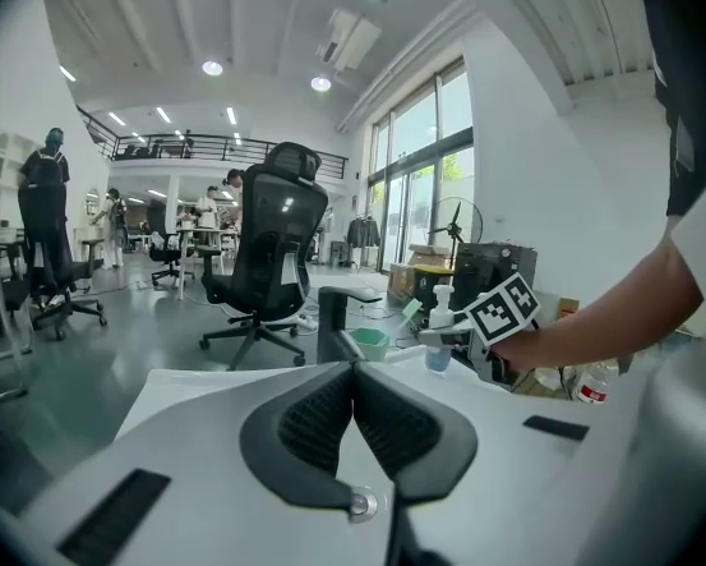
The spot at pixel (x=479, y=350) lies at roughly 25.1 centimetres from the camera.
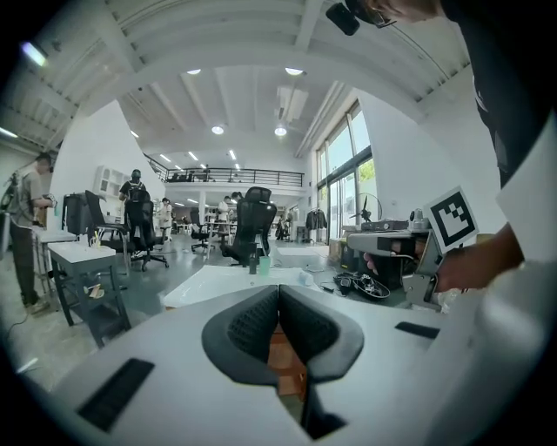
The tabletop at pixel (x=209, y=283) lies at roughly 55.5 centimetres from the camera.
